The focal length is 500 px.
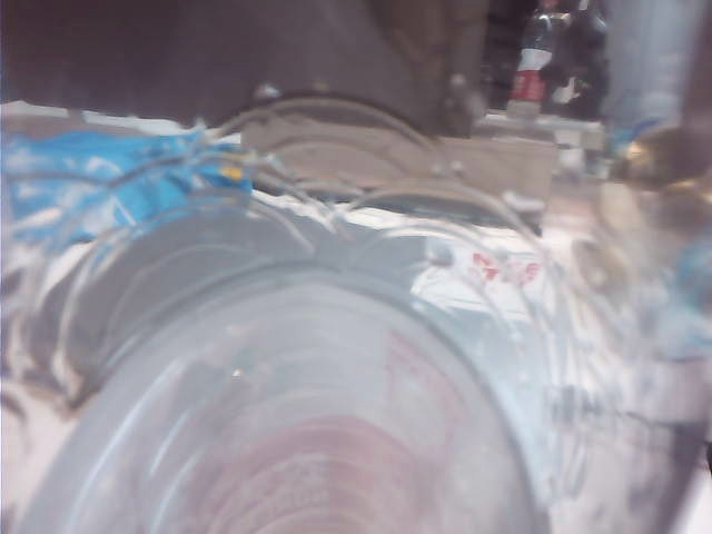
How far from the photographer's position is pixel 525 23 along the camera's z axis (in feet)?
1.646

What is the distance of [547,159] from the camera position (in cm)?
53.3

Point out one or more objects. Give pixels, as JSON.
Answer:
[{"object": "mineral water bottle", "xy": [334, 389]}]
